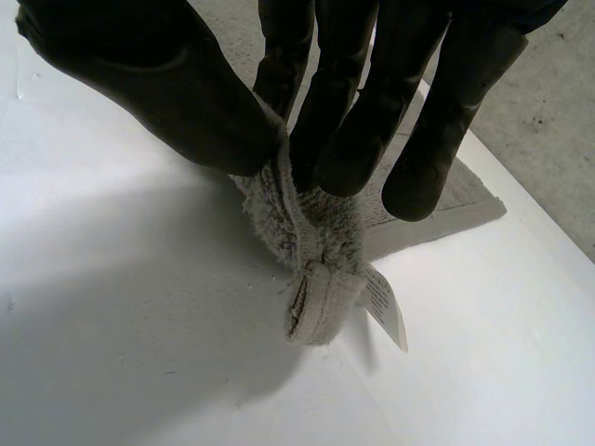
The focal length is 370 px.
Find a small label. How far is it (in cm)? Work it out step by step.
Location: (386, 307)
Edge pixels: (372, 316), (397, 303)
Span in pixels = √((397 − 372)² + (316 − 303)²) = 28 px
True span ≈ 1.3 cm
Depth = focal length × true span ÷ span in pixels = 370 × 1.3 ÷ 28 = 17.2 cm
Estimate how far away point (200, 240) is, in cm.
14.6
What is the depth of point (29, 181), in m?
0.12
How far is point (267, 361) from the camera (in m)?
0.13
